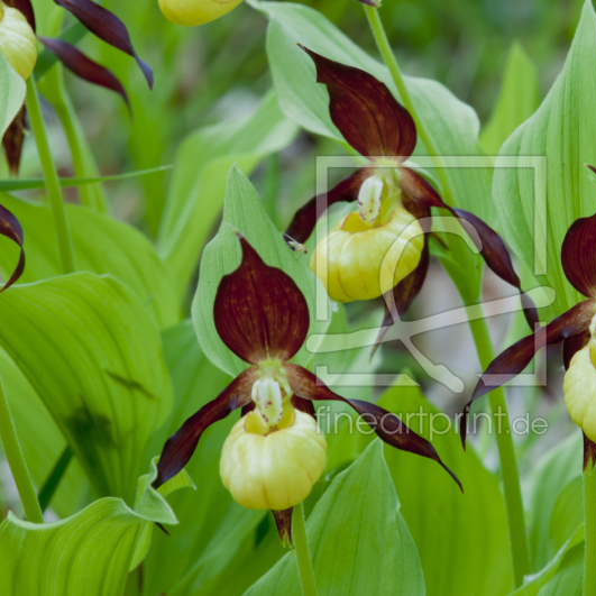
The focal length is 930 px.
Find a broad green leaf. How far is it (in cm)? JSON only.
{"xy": [90, 369], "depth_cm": 27.4}
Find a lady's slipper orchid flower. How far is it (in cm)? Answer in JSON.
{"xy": [271, 396], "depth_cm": 21.6}
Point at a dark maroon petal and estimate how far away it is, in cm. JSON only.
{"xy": [367, 414], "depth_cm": 22.2}
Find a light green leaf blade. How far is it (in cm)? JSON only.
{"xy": [229, 260], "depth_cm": 22.4}
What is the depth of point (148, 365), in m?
0.275
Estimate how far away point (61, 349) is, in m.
0.270
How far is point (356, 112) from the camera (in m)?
0.247
